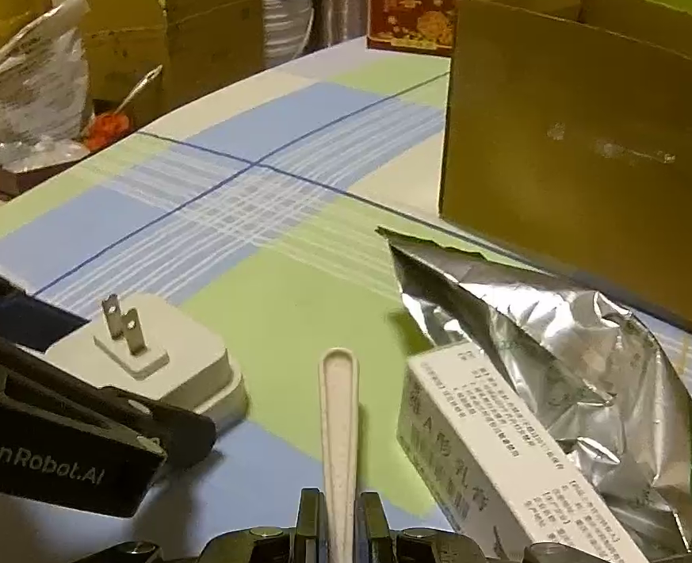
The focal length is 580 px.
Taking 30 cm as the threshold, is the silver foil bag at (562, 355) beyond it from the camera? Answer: no
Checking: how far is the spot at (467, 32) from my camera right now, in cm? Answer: 27.4 cm
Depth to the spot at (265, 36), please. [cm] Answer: 144.5 cm
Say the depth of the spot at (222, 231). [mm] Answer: 328 mm
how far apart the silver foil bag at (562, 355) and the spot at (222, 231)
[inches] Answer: 7.9 in
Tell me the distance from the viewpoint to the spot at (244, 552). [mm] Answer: 83 mm
